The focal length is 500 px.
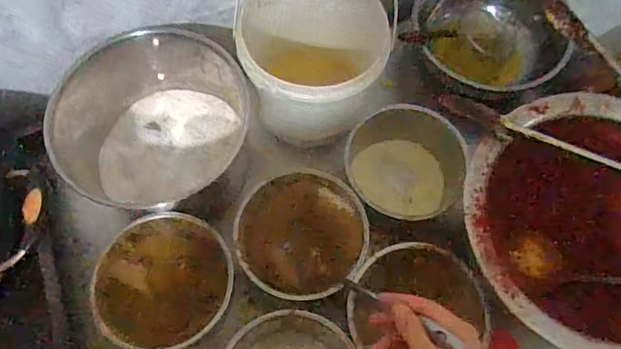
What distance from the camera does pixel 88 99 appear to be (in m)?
0.633

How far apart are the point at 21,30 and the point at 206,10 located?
215 mm

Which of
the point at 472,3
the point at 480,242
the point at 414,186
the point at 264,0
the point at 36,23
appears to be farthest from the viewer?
the point at 472,3

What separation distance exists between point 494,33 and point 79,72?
23.72 inches

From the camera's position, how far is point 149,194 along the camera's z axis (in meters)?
0.697

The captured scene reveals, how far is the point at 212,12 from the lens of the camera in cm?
65.6

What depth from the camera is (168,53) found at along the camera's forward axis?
2.120 feet

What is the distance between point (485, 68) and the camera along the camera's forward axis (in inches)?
30.43

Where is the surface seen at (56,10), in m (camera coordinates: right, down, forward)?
(-0.286, -0.185, 0.564)

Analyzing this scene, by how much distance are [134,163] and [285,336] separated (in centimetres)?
32.0

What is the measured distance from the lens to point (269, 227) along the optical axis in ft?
2.032

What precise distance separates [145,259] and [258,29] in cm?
32.8

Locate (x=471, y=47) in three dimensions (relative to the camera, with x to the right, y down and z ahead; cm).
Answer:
(25.2, -19.8, 78.3)

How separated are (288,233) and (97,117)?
0.957 ft

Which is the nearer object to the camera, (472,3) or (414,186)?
(414,186)

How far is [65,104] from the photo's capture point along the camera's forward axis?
23.80 inches

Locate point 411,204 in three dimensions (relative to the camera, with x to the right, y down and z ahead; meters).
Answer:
(0.138, 0.041, 0.687)

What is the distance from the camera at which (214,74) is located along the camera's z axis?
671 millimetres

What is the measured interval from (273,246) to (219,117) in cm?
21.7

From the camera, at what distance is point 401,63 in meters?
0.759

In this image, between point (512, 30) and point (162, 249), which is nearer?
point (162, 249)

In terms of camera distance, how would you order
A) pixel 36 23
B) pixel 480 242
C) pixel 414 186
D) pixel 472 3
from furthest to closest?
pixel 472 3, pixel 414 186, pixel 36 23, pixel 480 242

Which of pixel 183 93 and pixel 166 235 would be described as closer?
pixel 166 235
